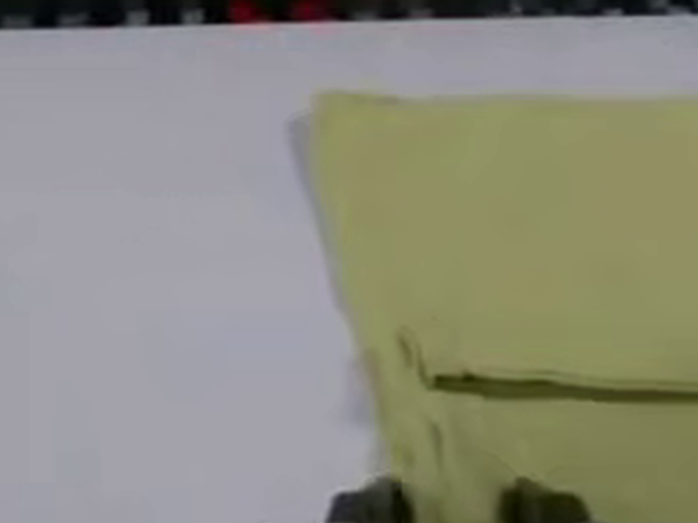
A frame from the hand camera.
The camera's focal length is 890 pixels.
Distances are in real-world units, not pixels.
(1) How much is the distance from point (357, 303) to point (60, 9)?
Solution: Approximately 1.010 meters.
(2) How far is point (362, 187) to point (101, 254)?
Solution: Approximately 0.107 meters.
(3) What's the distance to point (357, 303) from the camera position?
Solution: Approximately 0.306 meters.
